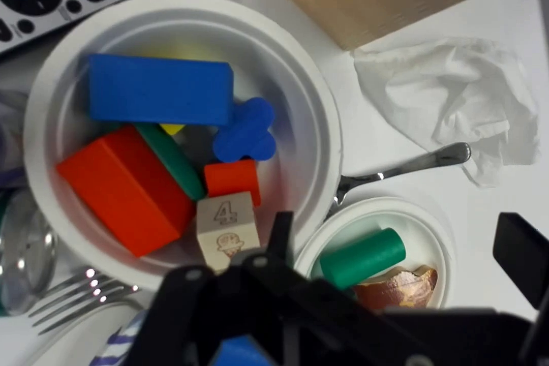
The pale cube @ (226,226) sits 19.4 cm from the camera.
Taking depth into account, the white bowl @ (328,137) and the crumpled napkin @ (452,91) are 12.7 cm apart.
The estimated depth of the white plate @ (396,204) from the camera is 29.4 cm.
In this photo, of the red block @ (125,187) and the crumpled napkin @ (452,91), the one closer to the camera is the red block.
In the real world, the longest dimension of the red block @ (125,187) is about 5.9 cm.
